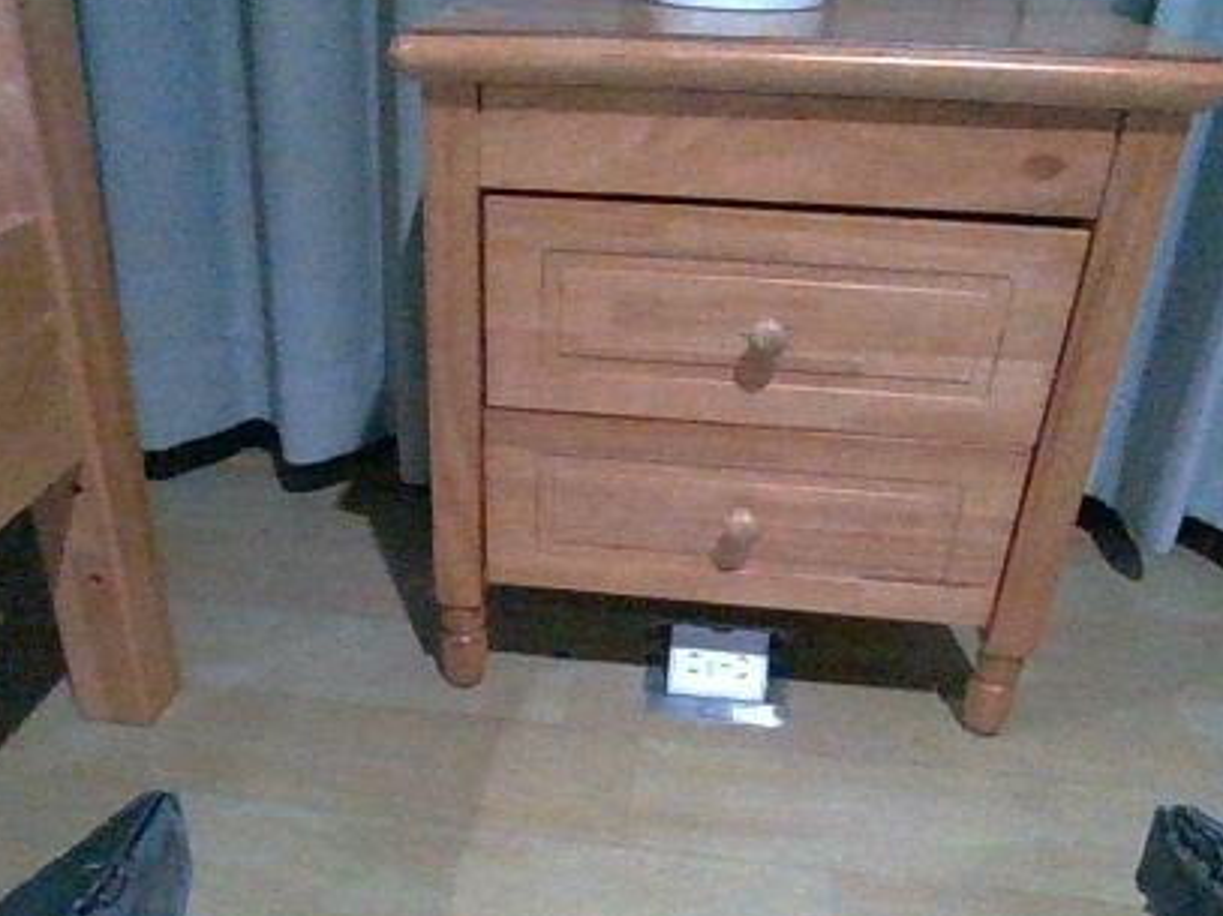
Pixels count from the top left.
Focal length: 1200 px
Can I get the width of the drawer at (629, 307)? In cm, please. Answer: 14.0 centimetres
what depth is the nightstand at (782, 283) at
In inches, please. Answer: 30.3 inches
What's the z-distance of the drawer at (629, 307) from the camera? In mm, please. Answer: 796 millimetres
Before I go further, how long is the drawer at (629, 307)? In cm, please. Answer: 37.0 centimetres
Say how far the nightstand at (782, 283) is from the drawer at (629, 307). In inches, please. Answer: 4.0 inches
